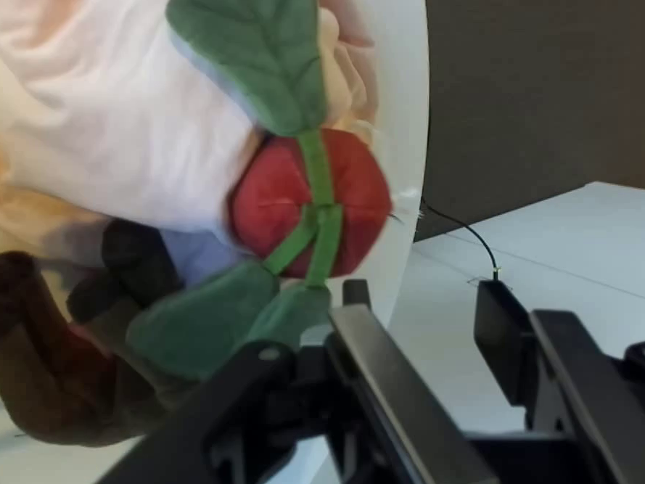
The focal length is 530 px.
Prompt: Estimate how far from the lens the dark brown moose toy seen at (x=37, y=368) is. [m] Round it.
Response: 0.3

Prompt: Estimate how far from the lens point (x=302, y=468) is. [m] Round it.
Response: 0.5

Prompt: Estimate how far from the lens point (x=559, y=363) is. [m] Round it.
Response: 0.1

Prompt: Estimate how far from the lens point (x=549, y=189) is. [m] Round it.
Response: 2.6

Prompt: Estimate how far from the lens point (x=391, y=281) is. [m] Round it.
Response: 0.5

